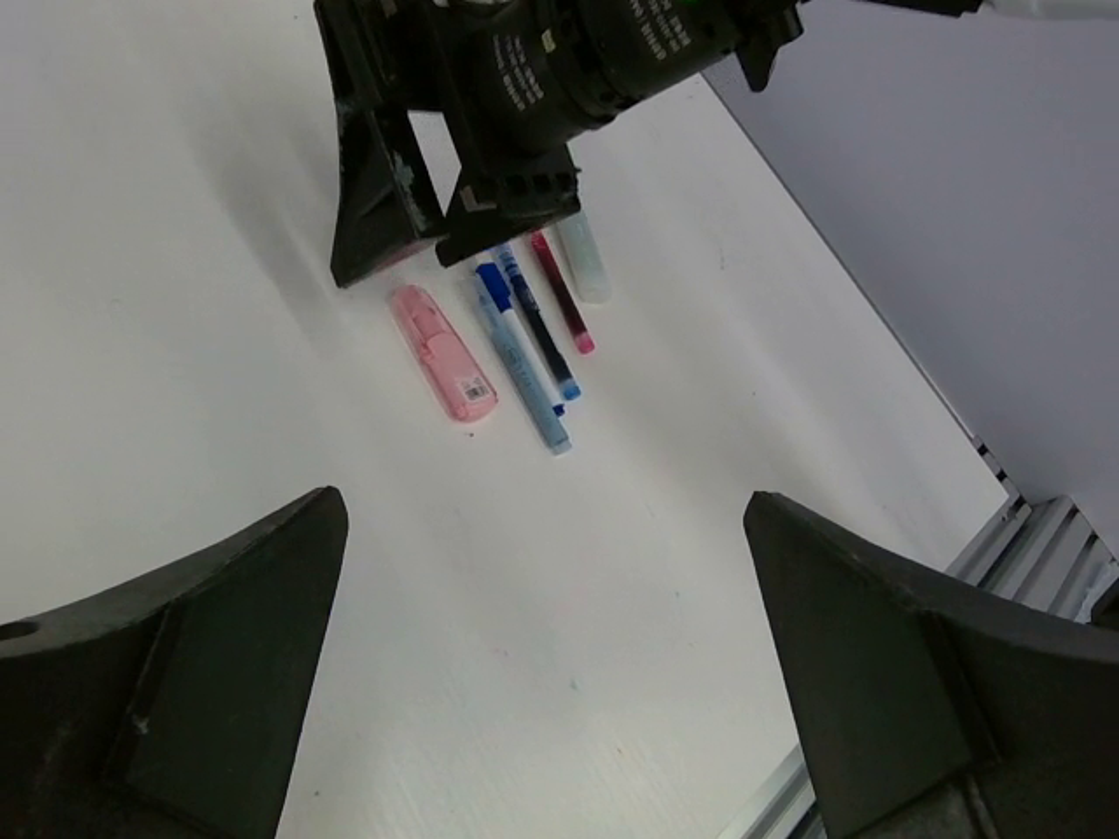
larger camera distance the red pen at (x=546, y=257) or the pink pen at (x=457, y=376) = red pen
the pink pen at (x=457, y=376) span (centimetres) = 9
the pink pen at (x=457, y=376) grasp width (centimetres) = 3
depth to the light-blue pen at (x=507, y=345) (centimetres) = 39
